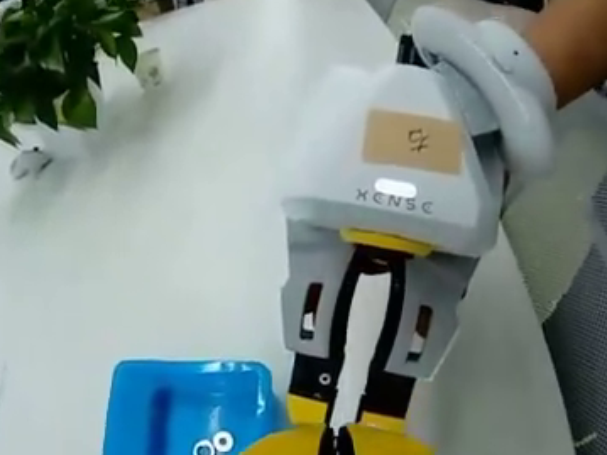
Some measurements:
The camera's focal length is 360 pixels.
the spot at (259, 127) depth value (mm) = 495
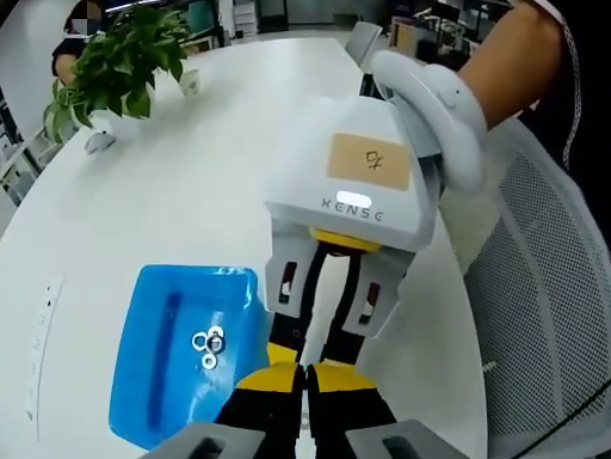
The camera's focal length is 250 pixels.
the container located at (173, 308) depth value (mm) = 233
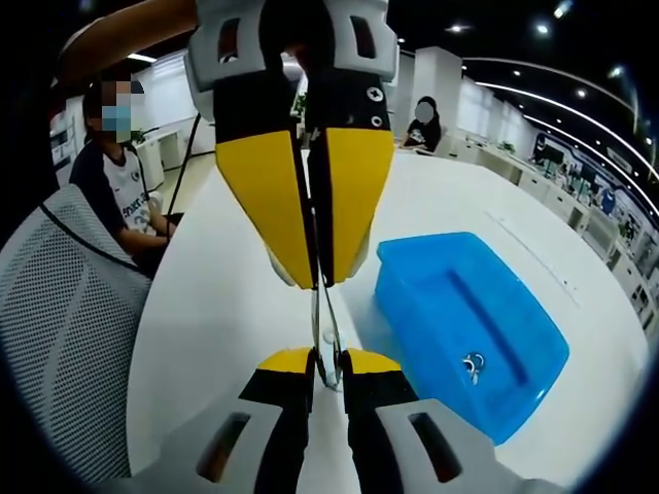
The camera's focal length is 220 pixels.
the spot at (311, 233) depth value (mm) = 63
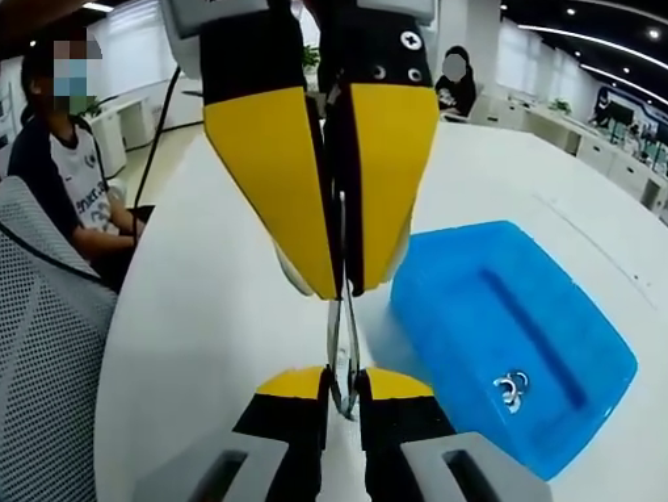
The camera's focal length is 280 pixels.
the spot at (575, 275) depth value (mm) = 221
